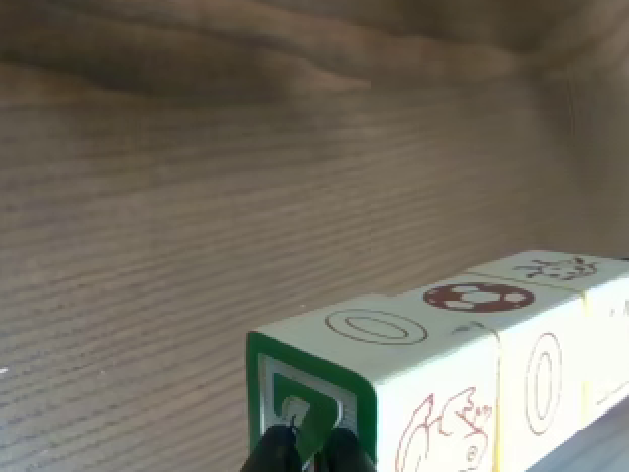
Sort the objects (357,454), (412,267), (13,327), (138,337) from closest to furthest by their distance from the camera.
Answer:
(357,454), (13,327), (138,337), (412,267)

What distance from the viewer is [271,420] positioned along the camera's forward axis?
0.353 ft

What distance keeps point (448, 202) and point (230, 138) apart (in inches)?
4.96

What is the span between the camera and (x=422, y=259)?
0.293 metres

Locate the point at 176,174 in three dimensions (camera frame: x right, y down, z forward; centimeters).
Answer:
(-4.3, -1.9, 20.4)

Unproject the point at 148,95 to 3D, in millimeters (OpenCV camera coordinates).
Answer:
(-50, -42, 195)

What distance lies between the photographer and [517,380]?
4.48 inches

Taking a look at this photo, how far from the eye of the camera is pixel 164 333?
0.204 m

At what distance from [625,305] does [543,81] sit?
0.250 metres

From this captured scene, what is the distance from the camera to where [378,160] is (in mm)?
268

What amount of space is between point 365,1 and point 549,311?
17.6 cm

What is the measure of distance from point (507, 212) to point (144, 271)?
20.9cm

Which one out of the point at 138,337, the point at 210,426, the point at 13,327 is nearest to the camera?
the point at 13,327

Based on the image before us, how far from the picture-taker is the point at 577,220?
398mm

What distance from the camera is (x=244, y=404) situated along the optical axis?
0.228 metres

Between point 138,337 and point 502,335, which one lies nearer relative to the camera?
point 502,335

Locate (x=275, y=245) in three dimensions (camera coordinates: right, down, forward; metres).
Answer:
(-0.014, 0.003, 0.233)

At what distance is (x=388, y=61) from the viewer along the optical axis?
269 millimetres

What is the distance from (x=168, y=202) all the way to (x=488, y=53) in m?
0.193

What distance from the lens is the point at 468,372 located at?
0.342 feet

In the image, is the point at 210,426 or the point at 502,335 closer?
the point at 502,335

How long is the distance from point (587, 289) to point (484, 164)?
0.659 feet
